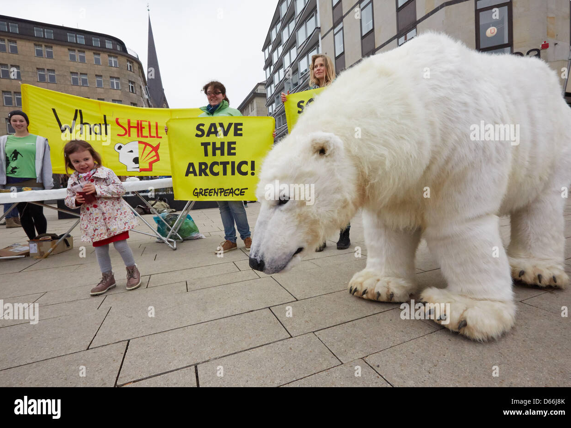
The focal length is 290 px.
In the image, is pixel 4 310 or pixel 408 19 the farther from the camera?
pixel 408 19

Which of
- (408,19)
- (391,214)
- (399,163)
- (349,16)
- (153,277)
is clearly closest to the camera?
(399,163)

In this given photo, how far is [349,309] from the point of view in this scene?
218 cm

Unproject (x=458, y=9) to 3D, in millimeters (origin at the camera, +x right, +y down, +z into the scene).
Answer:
(7124, -8405, 11845)

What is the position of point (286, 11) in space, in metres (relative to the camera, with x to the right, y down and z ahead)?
(0.11, -22.09, 31.70)

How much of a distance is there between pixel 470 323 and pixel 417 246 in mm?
787

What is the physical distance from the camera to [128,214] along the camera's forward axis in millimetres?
2978

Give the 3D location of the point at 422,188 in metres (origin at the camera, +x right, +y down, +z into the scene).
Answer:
(0.85, -0.16, 1.79)

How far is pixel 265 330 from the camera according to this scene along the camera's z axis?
194 centimetres

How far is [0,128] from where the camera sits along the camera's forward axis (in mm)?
32207

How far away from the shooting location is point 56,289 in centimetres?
304

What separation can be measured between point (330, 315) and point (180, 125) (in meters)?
3.73

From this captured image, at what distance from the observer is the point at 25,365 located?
5.62ft

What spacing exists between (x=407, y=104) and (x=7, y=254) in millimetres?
5872

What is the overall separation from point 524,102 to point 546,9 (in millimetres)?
14548

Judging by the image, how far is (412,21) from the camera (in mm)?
13488

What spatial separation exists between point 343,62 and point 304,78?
8161mm

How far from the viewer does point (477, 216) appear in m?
1.74

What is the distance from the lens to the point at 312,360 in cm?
159

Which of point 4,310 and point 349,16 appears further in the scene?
point 349,16

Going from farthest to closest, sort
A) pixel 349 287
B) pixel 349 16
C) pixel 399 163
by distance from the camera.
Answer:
pixel 349 16 → pixel 349 287 → pixel 399 163

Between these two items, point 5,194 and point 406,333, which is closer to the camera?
point 406,333
